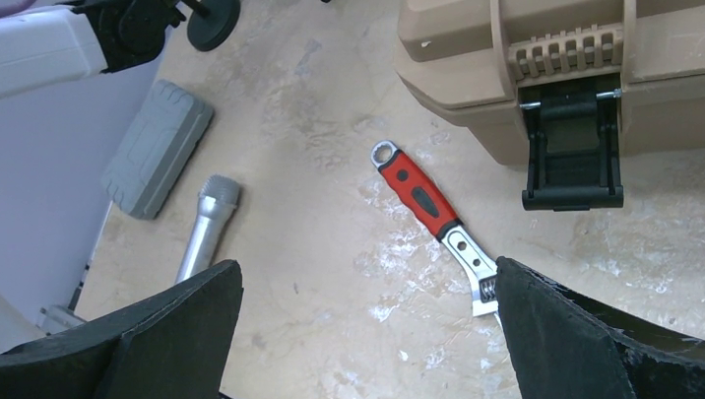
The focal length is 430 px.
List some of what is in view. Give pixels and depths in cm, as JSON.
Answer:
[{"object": "wrench", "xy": [433, 211], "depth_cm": 40.9}]

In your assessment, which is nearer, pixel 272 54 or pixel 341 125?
pixel 341 125

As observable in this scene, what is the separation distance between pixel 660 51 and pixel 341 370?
371mm

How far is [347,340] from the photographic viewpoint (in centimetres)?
43.4

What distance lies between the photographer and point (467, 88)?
233mm

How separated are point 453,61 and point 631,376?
19.7cm

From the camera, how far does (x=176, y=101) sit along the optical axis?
2.092ft

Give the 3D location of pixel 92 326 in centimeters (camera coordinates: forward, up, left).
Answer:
(8.8, -2.6, 5.3)

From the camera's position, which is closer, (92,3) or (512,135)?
(512,135)

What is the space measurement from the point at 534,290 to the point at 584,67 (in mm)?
147

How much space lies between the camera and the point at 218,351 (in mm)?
125

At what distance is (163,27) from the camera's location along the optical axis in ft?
1.431

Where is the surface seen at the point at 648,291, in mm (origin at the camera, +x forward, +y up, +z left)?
(313, -70, -227)

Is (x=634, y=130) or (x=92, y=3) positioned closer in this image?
(x=634, y=130)

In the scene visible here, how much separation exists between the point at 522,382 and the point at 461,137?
0.338m

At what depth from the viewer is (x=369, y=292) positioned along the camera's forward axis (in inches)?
17.18

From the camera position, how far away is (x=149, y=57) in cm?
43.8

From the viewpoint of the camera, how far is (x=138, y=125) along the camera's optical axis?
0.670 metres
